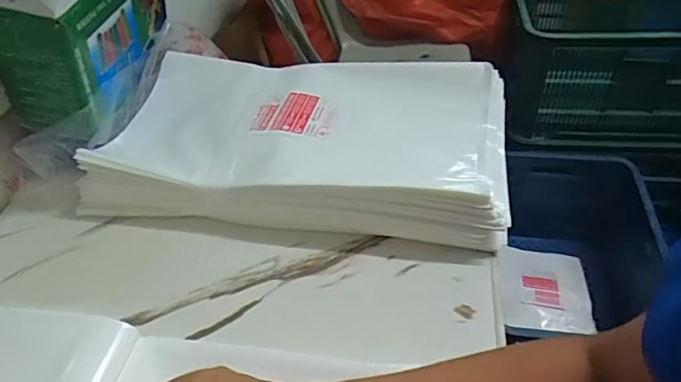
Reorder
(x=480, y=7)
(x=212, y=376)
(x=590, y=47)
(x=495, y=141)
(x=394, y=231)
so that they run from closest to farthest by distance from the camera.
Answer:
(x=212, y=376) → (x=394, y=231) → (x=495, y=141) → (x=590, y=47) → (x=480, y=7)

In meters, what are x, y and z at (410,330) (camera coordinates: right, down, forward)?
(0.066, 0.132, 0.488)

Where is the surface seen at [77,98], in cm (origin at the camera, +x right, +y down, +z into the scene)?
(-31.0, -10.9, 59.3)

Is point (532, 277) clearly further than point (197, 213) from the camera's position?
Yes

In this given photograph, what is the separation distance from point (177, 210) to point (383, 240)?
0.774ft

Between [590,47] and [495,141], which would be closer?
[495,141]

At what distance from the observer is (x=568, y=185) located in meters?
1.337

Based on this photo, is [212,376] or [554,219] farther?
[554,219]

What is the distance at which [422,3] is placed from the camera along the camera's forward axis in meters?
1.295

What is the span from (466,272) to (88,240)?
0.425 metres

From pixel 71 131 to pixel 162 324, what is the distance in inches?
11.15

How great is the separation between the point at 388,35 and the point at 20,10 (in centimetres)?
99.7

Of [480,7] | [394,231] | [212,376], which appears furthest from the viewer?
[480,7]

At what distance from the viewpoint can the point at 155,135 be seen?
0.619 meters

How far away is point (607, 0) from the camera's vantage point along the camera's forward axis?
53.38 inches

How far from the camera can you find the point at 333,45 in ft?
4.571

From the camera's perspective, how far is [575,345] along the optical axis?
13.19 inches

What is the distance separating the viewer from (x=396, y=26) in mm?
1349

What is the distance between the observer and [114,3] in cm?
62.1

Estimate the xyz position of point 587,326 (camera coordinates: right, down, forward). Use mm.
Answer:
(553, 304, 1170)

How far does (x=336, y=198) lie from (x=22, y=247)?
0.378 m

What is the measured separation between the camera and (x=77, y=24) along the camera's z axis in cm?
55.9

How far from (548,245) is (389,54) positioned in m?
0.690
